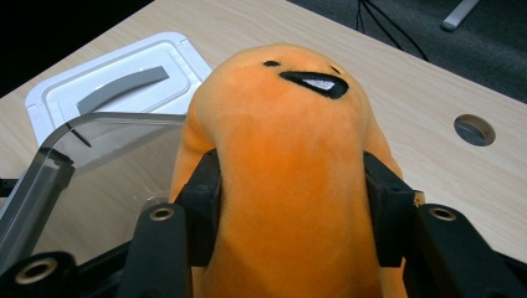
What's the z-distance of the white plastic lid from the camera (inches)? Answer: ~15.0 in
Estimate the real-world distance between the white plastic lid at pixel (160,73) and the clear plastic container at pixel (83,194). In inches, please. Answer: ~7.3 in
